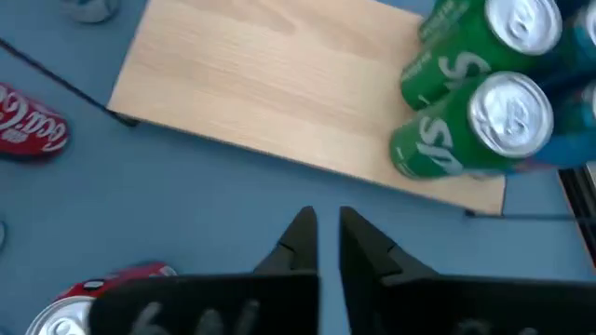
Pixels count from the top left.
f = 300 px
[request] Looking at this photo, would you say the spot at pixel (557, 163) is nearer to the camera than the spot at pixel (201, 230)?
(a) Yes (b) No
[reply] (a)
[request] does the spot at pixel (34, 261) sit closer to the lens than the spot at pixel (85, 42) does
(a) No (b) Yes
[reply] (b)
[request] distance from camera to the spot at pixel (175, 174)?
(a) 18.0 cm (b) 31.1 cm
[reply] (b)
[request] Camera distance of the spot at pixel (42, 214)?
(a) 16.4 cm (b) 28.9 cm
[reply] (b)
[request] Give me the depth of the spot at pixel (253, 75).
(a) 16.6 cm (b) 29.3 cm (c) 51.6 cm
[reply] (b)
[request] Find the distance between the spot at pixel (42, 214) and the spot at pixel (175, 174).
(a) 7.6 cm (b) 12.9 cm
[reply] (b)
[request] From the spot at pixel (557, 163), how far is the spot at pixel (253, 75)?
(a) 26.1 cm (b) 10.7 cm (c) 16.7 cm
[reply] (a)
